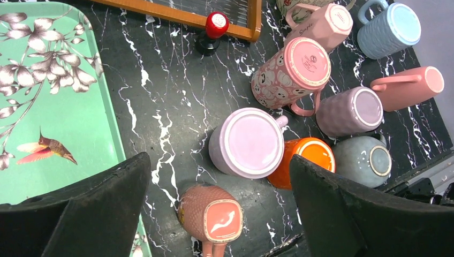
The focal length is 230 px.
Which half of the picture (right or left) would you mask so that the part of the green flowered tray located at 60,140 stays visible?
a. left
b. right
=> b
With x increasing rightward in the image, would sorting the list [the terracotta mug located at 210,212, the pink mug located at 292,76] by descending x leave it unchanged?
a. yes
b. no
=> b
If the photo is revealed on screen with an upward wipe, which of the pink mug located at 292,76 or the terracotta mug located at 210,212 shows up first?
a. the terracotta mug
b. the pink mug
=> a
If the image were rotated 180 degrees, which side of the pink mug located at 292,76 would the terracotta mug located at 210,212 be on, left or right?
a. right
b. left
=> a
